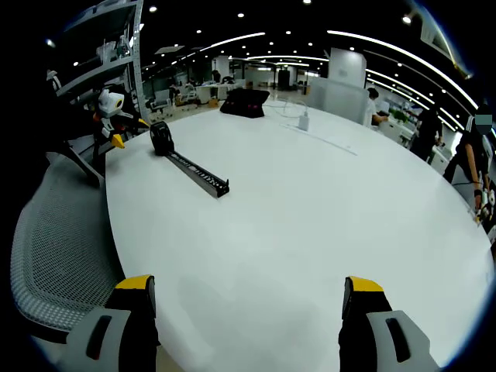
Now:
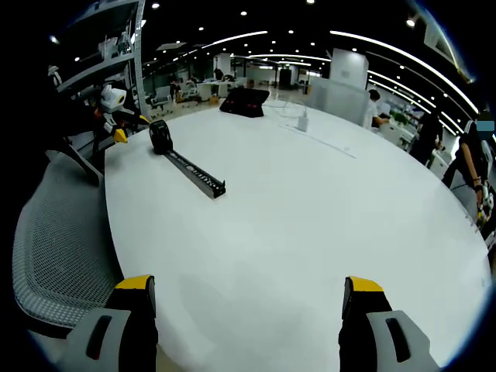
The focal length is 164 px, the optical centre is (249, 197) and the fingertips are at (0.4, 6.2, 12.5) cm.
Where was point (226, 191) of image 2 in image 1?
[229, 190]
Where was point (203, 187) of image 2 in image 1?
[206, 186]
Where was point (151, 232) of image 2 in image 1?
[153, 233]
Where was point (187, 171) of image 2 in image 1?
[190, 171]
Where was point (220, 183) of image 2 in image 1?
[223, 182]
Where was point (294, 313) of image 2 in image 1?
[298, 312]
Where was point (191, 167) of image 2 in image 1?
[193, 167]
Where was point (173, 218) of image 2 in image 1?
[176, 219]
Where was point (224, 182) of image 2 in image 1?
[227, 181]
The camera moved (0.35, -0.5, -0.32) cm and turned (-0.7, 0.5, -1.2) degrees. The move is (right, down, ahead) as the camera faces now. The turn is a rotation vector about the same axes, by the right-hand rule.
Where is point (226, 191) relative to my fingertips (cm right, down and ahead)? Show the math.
Same point in image 1: (229, 190)
Lens distortion: small
Without the rotation = (229, 190) rotated by (0.7, -0.5, 1.2) degrees = (228, 188)
Disparity in y = 188 - 191 = -3 px, too small to triangulate
Depth: about 27.8 cm
Right of the camera = (x - centre x) * depth / focal length = (226 - 249) * 27.8 / 164 = -3.9 cm
Down from the camera = (y - centre y) * depth / focal length = (191 - 197) * 27.8 / 164 = -1.0 cm
From the fingertips = (right, down, depth) - fingertips = (-3.9, -1.0, 27.8) - (0.4, 6.2, 12.5) = (-4.3, -7.2, 15.3) cm
Between the fingers? no
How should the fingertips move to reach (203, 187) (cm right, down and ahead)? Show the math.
Same point in image 1: (206, 186)
Lens distortion: small
Without the rotation = (206, 186) rotated by (0.7, -0.5, 1.2) degrees = (205, 183)
Disparity in y = 183 - 187 = -4 px, too small to triangulate
Depth: about 27.4 cm
Right of the camera: about -7.9 cm
Down from the camera: about -1.9 cm
From the fingertips = (right, down, depth) - fingertips = (-7.9, -1.9, 27.4) - (0.4, 6.2, 12.5) = (-8.3, -8.1, 14.9) cm
Between the fingers? no
